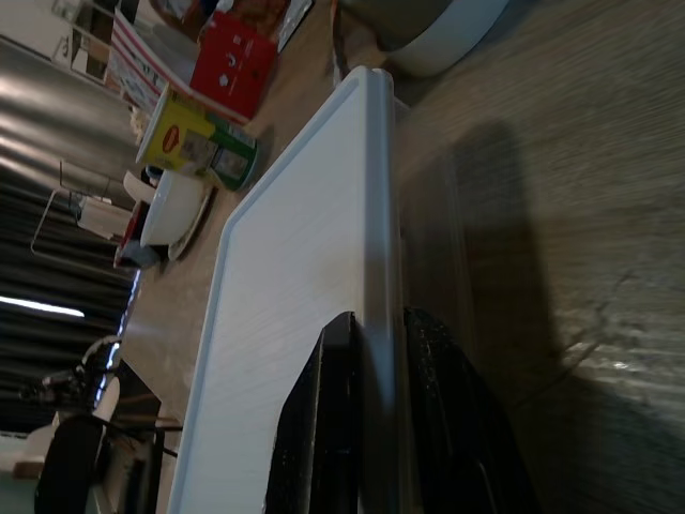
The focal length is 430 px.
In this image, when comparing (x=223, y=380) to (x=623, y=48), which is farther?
(x=223, y=380)

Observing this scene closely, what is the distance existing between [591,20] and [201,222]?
21.66 inches

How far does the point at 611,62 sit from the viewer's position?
0.132m

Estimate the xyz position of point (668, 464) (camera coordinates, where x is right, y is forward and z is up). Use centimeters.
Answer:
(6.7, 8.9, -4.3)

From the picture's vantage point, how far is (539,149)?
5.78 inches

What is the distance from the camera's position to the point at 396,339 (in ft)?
0.322

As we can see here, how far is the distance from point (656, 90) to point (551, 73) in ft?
0.141

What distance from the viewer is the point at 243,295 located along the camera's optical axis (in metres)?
0.226

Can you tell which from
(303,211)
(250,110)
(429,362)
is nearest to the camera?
(429,362)

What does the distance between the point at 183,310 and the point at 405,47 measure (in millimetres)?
409

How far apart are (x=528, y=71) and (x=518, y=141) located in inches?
1.22

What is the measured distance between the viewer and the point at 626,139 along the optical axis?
12.0cm

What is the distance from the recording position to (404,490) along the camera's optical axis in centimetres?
8.1

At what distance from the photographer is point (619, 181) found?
11.8 cm

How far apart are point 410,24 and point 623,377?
0.545 ft

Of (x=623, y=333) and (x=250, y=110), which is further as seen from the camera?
(x=250, y=110)

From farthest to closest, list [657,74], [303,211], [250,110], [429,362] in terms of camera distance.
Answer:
[250,110], [303,211], [657,74], [429,362]

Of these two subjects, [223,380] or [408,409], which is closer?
[408,409]

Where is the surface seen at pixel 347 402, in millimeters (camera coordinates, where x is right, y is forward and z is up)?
(1, 77, -26)

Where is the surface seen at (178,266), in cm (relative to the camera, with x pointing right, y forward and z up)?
(-24.8, 64.8, -1.7)

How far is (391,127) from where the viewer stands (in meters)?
0.137

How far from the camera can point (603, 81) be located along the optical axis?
0.133 meters
